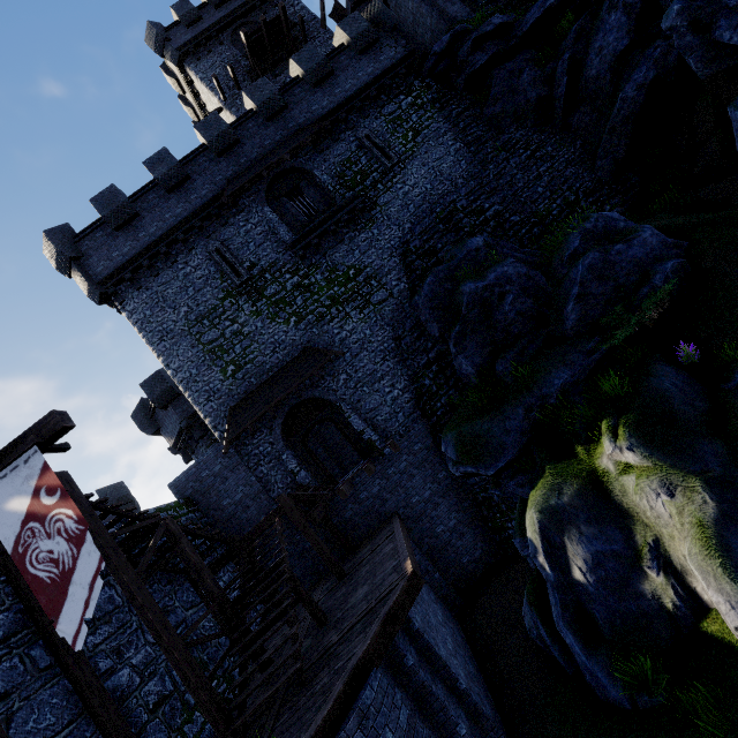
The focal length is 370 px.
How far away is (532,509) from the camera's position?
8.53 metres

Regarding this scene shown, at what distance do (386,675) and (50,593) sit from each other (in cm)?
565

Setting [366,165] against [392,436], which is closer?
[392,436]

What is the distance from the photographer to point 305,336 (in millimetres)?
16672

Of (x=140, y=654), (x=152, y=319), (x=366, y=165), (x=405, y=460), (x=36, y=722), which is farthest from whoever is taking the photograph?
(x=366, y=165)

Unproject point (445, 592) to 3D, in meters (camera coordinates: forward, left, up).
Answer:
(13.76, -2.86, -8.32)

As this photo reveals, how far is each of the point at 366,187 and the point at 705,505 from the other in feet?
56.4

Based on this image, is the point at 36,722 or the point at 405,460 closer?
the point at 36,722

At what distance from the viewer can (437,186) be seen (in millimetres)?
17953

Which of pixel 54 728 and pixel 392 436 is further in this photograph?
pixel 392 436

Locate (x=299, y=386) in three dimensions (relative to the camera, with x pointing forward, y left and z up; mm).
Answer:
(16250, 3072, -787)

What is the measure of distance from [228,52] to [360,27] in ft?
44.5

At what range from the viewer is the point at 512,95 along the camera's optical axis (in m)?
17.8

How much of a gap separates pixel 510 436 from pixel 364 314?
28.7ft

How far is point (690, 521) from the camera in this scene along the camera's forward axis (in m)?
6.68

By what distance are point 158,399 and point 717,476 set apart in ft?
73.9

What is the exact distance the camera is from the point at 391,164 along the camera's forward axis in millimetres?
18062

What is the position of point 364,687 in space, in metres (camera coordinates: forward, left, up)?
(6.30, 0.07, -5.44)

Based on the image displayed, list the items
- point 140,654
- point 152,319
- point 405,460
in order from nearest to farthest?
point 140,654, point 405,460, point 152,319

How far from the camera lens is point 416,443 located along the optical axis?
15594mm

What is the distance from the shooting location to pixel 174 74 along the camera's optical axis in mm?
28375

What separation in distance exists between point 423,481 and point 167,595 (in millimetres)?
9504

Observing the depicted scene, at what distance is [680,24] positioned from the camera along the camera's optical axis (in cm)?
1174
